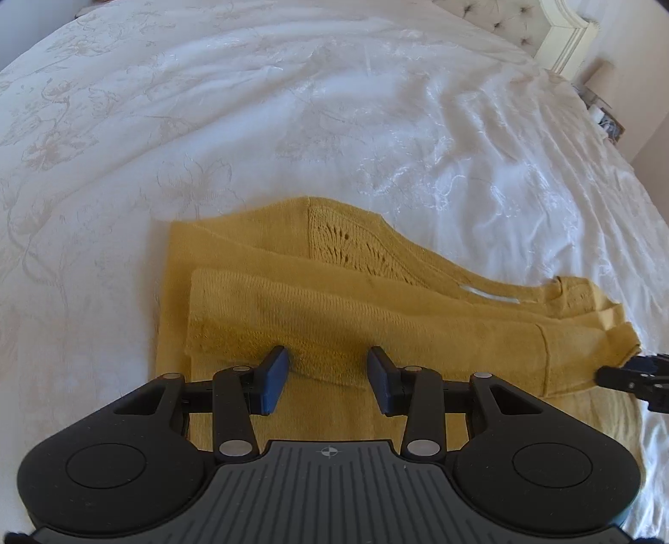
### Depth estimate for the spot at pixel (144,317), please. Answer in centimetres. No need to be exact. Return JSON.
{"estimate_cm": 15}

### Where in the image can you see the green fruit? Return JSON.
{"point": null}

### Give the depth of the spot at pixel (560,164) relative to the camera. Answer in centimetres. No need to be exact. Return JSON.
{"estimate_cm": 45}

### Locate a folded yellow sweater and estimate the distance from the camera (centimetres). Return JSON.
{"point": [332, 304], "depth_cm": 16}

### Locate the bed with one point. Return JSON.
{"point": [289, 103]}

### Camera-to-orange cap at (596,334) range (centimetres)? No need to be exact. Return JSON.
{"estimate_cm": null}

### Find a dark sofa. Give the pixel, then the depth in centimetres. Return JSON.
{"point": null, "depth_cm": null}

